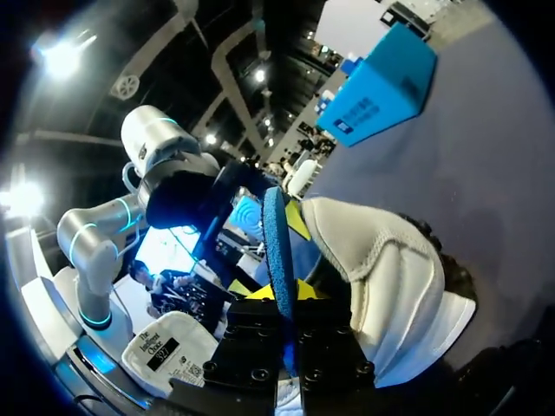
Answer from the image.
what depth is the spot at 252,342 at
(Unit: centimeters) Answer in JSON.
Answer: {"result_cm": 6.0}
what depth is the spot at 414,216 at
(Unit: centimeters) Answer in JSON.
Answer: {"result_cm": 16.5}
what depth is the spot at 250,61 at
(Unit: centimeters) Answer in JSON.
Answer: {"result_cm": 469.4}
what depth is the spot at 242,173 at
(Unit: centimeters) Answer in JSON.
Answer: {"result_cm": 17.4}
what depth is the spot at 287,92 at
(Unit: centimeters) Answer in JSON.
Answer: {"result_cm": 618.9}
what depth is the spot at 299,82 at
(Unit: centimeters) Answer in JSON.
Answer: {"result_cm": 579.1}
